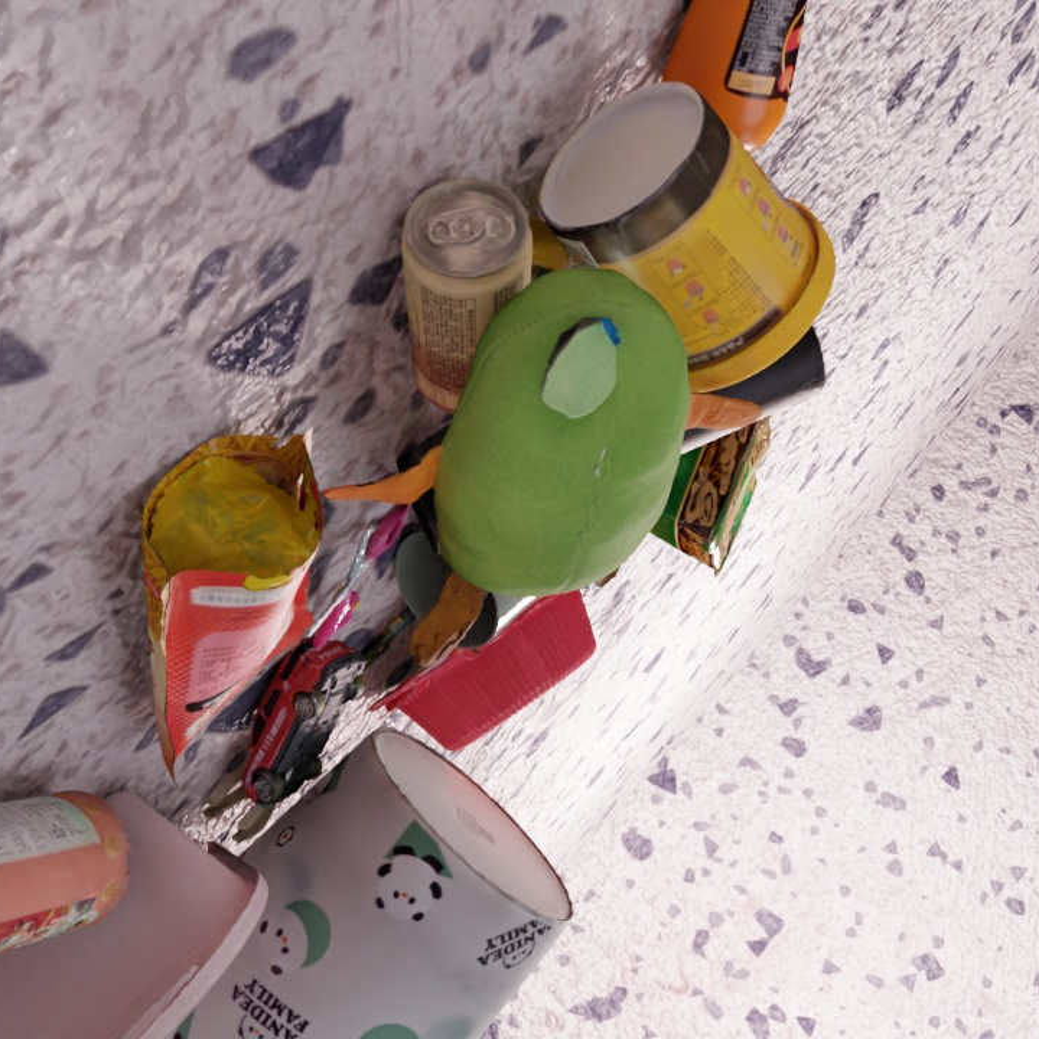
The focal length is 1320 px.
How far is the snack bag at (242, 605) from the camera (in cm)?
64.8
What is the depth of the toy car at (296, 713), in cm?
82.5
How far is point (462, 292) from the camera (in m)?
0.59
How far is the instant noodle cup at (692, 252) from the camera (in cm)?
65.9
